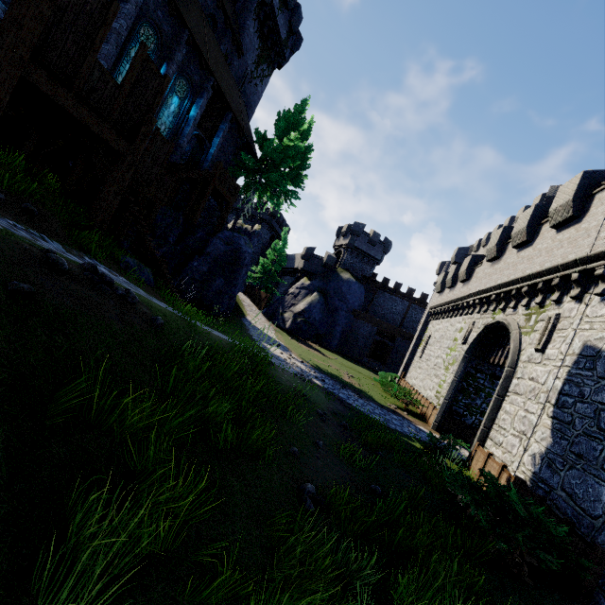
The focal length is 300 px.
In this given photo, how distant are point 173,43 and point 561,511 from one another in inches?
958

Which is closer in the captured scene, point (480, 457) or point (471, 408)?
point (480, 457)

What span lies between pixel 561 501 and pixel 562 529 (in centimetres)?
228

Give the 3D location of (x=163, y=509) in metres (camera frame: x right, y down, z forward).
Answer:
(-1.32, 1.95, 2.85)

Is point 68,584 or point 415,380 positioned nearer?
point 68,584

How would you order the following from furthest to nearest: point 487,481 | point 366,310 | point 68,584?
point 366,310, point 487,481, point 68,584

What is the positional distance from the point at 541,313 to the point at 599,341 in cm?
350

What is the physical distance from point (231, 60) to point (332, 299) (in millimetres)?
25637

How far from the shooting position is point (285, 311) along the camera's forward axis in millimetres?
37938

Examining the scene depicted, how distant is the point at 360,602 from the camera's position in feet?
12.0

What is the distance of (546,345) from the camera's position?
10633 mm

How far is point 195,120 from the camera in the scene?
1880 cm

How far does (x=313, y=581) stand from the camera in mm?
3186

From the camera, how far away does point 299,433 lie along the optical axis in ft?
22.2

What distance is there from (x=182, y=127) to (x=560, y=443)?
22969mm

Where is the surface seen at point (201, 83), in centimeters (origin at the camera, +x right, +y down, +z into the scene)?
(-620, -1349, 1864)

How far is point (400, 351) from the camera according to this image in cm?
3709

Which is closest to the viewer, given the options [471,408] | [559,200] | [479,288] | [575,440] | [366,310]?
[575,440]

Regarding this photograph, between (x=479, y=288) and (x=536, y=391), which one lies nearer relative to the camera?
(x=536, y=391)

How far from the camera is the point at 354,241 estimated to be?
42.1 metres

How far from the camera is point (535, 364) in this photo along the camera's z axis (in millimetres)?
10836

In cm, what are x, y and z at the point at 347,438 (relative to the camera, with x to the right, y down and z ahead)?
(134, 405, 904)

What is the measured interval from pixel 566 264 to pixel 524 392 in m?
4.80
